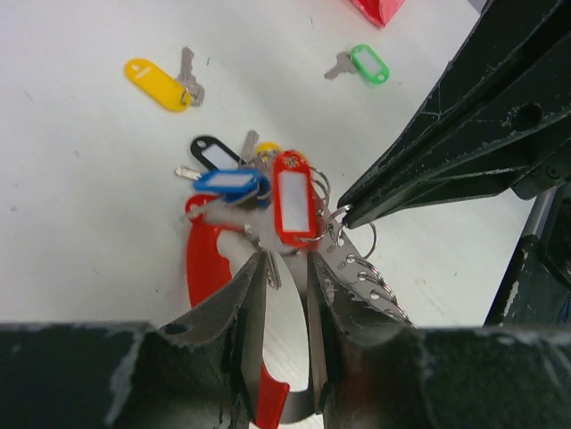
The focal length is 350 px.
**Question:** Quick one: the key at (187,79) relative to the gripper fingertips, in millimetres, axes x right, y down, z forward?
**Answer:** -71, -115, 99

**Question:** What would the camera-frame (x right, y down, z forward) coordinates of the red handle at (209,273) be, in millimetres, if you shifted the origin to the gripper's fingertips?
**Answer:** -42, 13, 39

